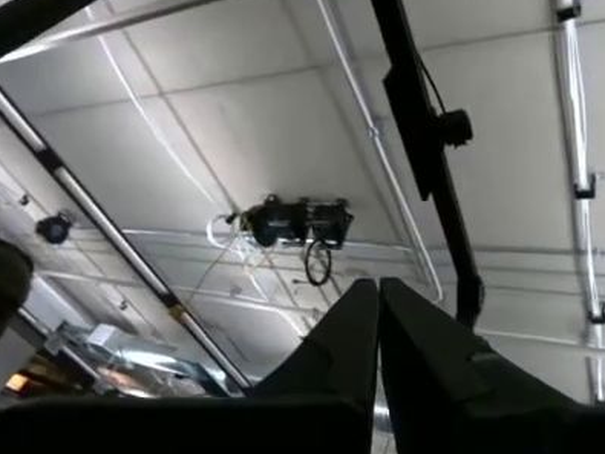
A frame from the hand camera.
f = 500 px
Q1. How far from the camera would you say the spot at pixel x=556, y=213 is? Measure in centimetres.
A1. about 233.9 cm

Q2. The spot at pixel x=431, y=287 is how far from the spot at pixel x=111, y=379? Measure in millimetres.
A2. about 4363 mm

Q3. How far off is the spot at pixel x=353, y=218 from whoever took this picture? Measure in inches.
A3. about 121.7 in

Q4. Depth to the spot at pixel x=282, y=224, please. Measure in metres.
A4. about 3.251 m

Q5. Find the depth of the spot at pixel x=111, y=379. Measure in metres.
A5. about 5.973 m

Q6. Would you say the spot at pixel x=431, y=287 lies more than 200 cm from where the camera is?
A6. yes

